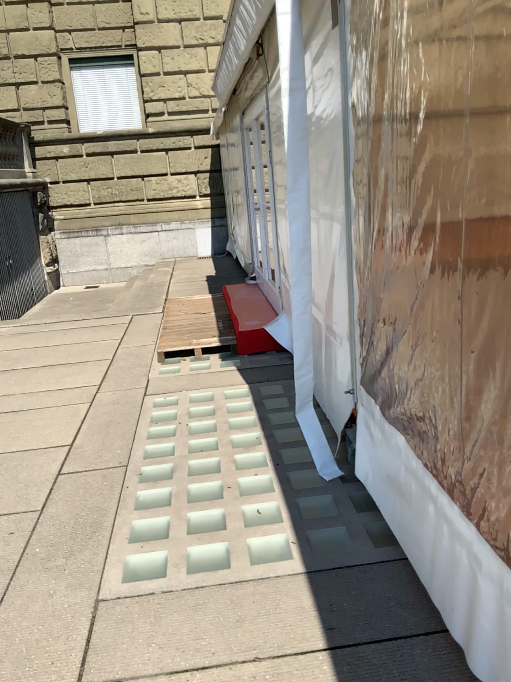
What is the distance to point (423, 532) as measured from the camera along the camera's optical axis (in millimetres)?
1911

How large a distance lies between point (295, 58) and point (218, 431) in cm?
221

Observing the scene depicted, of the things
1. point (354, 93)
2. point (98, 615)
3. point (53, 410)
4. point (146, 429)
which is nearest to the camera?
point (98, 615)

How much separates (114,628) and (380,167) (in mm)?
2171

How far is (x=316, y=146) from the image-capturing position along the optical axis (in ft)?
9.99

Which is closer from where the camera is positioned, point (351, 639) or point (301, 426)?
point (351, 639)

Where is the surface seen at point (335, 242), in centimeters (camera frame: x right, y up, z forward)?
(41, 46, 283)

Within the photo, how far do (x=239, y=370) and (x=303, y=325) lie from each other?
74.2 inches

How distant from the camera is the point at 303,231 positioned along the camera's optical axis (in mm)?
2900

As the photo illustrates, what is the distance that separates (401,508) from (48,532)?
65.4 inches

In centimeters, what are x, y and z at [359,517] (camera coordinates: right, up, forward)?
(49, -85, 262)

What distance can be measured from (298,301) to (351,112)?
3.11 feet

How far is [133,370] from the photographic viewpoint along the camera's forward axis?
4.99m

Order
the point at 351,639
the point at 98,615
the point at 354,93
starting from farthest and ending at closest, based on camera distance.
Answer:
the point at 354,93
the point at 98,615
the point at 351,639

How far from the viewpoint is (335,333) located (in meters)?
2.92

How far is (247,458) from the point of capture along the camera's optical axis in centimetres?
325

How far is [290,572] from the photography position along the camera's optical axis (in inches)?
90.0

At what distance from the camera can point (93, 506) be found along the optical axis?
9.45ft

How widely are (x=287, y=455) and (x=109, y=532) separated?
107cm

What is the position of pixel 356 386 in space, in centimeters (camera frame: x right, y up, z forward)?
(53, -27, 289)

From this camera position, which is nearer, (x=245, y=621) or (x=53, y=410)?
(x=245, y=621)

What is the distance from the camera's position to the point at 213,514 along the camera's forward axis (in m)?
2.74

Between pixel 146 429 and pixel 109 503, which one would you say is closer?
pixel 109 503
